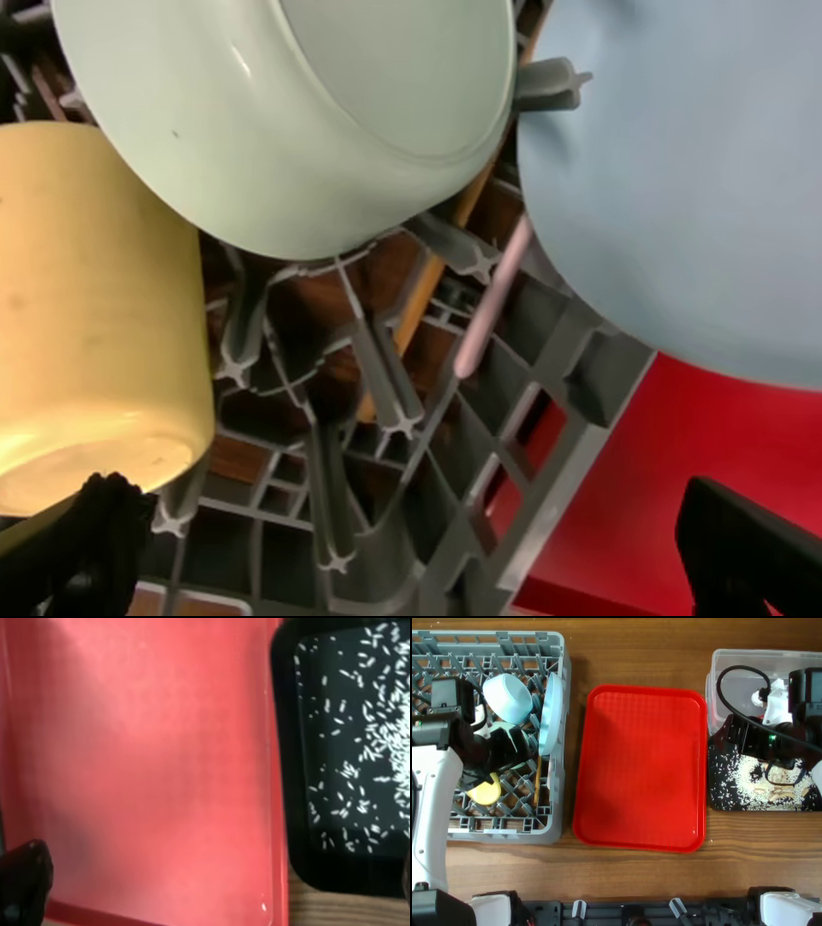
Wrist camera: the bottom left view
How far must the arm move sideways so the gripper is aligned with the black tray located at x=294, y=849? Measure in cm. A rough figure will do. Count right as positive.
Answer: 5
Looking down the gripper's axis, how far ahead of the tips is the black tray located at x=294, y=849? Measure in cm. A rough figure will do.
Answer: 13
